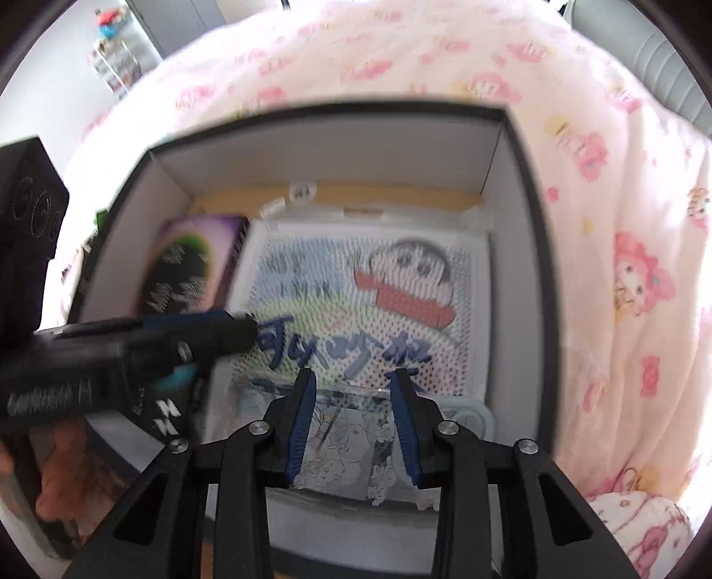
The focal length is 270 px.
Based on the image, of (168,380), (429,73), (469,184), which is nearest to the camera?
(168,380)

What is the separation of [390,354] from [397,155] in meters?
0.133

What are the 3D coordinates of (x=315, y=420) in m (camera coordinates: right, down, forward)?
(-0.021, 0.064, 0.142)

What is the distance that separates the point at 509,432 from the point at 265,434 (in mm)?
111

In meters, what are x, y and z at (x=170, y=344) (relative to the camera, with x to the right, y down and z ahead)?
(-0.092, 0.020, 0.116)

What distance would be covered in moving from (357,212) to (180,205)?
188 millimetres

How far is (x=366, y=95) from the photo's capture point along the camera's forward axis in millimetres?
264

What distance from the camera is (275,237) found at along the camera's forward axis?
18.8 centimetres

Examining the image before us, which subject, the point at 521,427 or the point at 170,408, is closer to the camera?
the point at 521,427

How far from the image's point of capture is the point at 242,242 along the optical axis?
7.56 inches

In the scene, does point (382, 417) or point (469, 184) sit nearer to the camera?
point (382, 417)

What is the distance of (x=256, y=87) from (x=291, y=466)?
0.488 m

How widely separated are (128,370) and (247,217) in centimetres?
16.3

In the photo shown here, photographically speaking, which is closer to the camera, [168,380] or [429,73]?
[168,380]

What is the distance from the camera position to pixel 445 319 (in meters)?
0.150

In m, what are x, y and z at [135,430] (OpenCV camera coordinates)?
(-0.197, 0.113, 0.171)

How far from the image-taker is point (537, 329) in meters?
0.098

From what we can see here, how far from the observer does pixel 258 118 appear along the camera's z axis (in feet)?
0.477

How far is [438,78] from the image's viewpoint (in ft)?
0.846

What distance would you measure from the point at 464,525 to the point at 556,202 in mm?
252

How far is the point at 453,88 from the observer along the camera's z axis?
0.812ft

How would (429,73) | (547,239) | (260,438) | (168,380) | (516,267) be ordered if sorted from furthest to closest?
1. (429,73)
2. (168,380)
3. (516,267)
4. (547,239)
5. (260,438)

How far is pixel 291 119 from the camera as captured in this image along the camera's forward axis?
0.146 m
